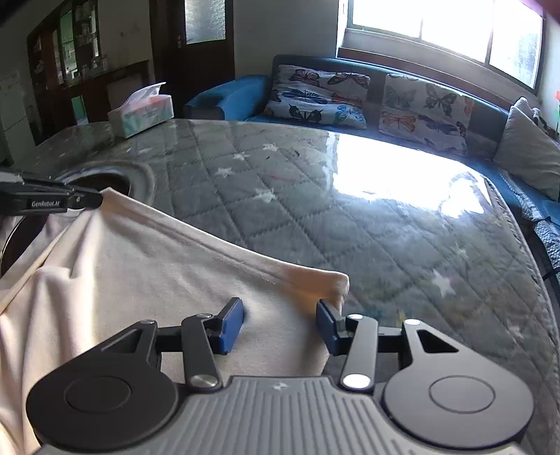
depth from camera for the spot at pixel [145, 108]
Use cm. 41.5 cm
At what distance from the camera does the spot at pixel [404, 91] appear (cm)? 126.7 cm
If I'm looking through this camera, how far away is the spot at pixel [370, 310] (cm)? 17.4 cm
Judging by depth only, is the spot at pixel [401, 198] nearer to the viewer than the spot at pixel [102, 195]? Reply YES or NO. NO
the depth at the spot at pixel [424, 109] (cm)? 126.0 cm
The spot at pixel [492, 212] — depth (cm)? 26.6 cm
Kindly provide the distance between the spot at pixel [102, 195] and the spot at pixel [370, 310]. Use cm. 26.7 cm
